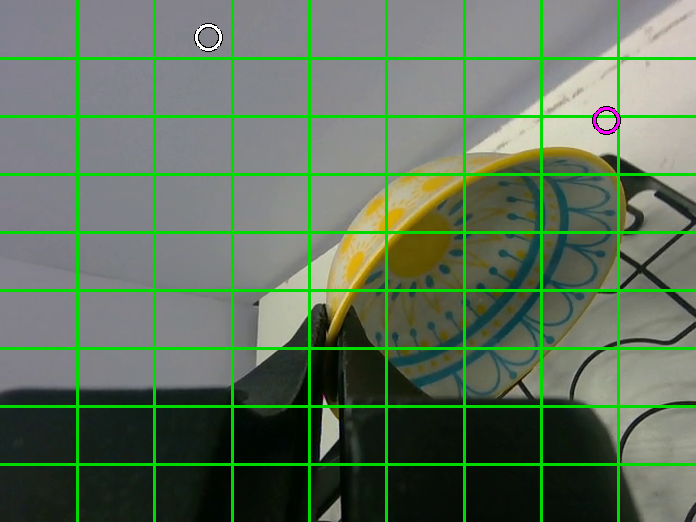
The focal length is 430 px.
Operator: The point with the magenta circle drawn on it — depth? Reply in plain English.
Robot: 262 mm from the camera.
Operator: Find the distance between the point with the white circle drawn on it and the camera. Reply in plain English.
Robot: Looks like 278 mm.
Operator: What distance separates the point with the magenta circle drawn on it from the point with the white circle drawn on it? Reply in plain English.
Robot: About 262 mm.
